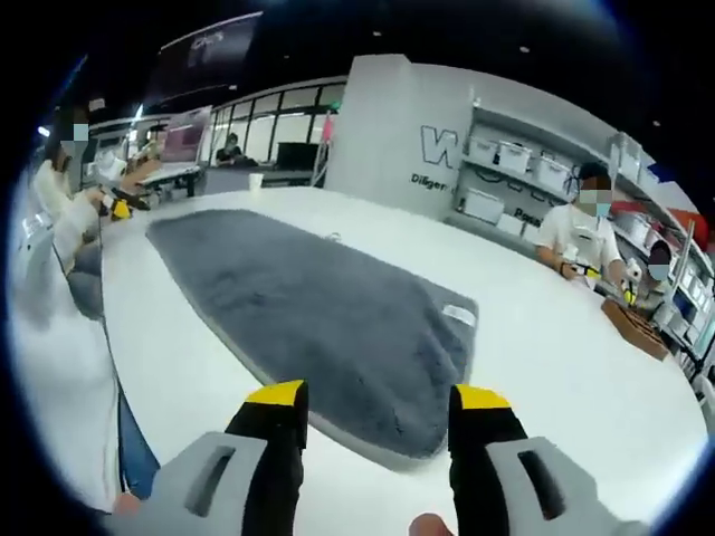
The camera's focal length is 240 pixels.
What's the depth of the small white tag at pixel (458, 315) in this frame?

342 mm

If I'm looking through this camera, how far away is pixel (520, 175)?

1592 mm

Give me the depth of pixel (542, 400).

209 mm

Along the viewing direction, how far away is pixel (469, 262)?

630 mm

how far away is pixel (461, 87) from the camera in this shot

1954 mm

